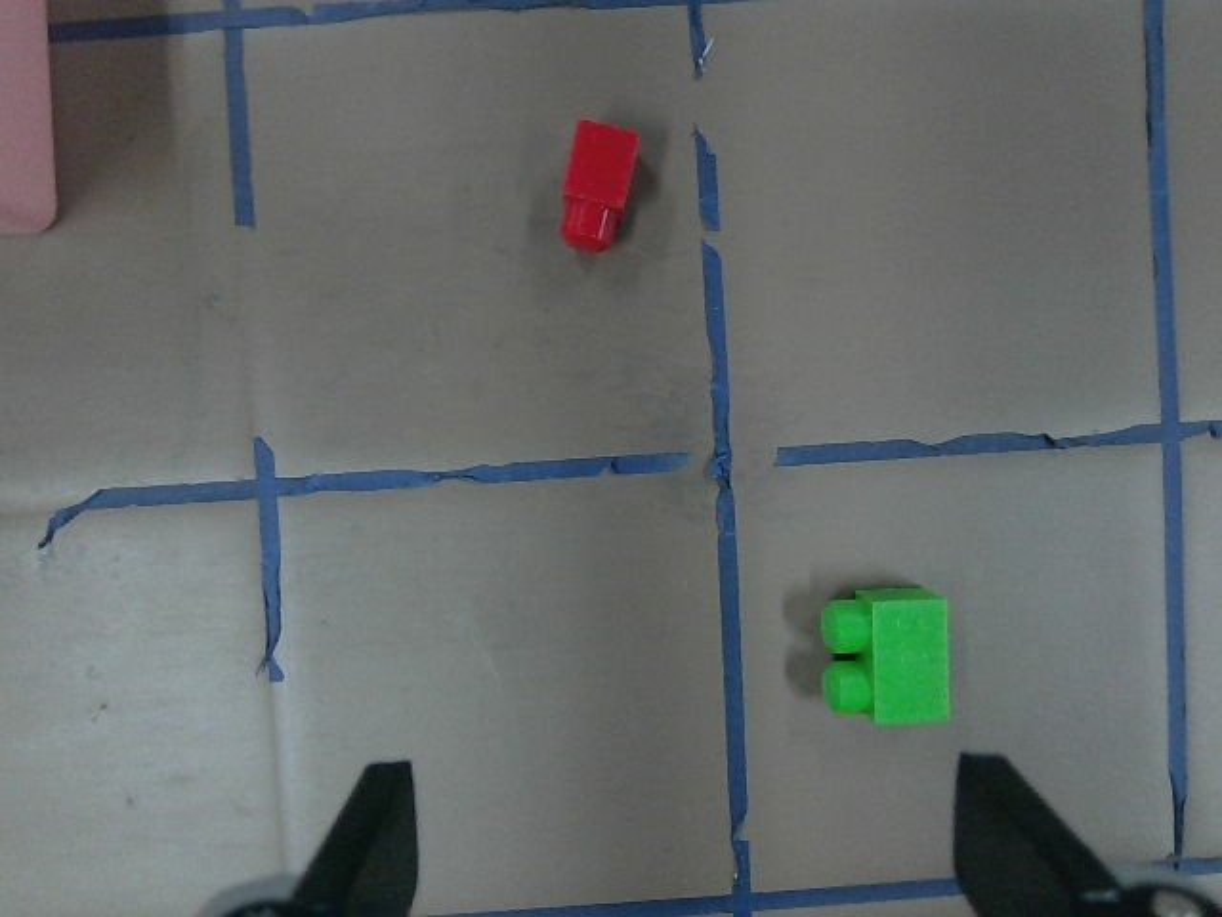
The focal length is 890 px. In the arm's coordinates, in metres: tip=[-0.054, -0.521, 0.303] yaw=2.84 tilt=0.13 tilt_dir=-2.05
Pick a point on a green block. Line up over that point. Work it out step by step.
Green block: pixel (888, 656)
Where the gripper would land: (627, 576)
Error right in the image ≈ 0.126 m
Error up in the image ≈ -0.039 m
Image right, in the arm's axes = (cos(yaw), sin(yaw)) = (cos(2.84), sin(2.84)) = (-0.955, 0.297)
Image up, in the arm's axes = (-sin(yaw), cos(yaw)) = (-0.297, -0.955)
Move = error right * image right + error up * image up = 0.126 * (-0.955, 0.297) + (-0.039) * (-0.297, -0.955) = (-0.109, 0.075) m
Target = tip + move = (-0.054, -0.521) + (-0.109, 0.075) = (-0.163, -0.446) m
Length of the move = sqrt((-0.109)^2 + 0.075^2) = 0.132 m
Lined up before the move (within 0.02 m)? 0.132 >= 0.02, so no
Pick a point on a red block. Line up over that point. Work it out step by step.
Red block: pixel (598, 186)
Where the gripper would land: (627, 576)
Error right in the image ≈ -0.011 m
Error up in the image ≈ 0.193 m
Image right, in the arm's axes = (cos(yaw), sin(yaw)) = (cos(2.84), sin(2.84)) = (-0.955, 0.297)
Image up, in the arm's axes = (-sin(yaw), cos(yaw)) = (-0.297, -0.955)
Move = error right * image right + error up * image up = -0.011 * (-0.955, 0.297) + 0.193 * (-0.297, -0.955) = (-0.047, -0.188) m
Target = tip + move = (-0.054, -0.521) + (-0.047, -0.188) = (-0.101, -0.709) m
Length of the move = sqrt((-0.047)^2 + (-0.188)^2) = 0.194 m
Lined up before the move (within 0.02 m)? 0.194 >= 0.02, so no
